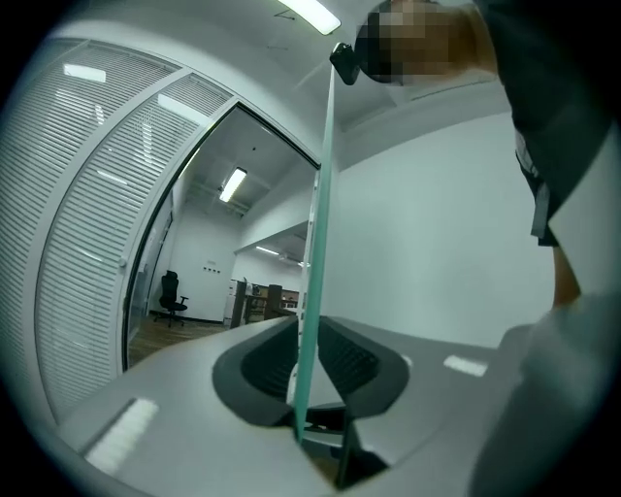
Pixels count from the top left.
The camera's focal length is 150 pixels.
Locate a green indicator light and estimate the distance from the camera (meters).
The camera can't see the green indicator light from here.
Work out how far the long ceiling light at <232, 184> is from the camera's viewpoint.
Roughly 2.03 metres
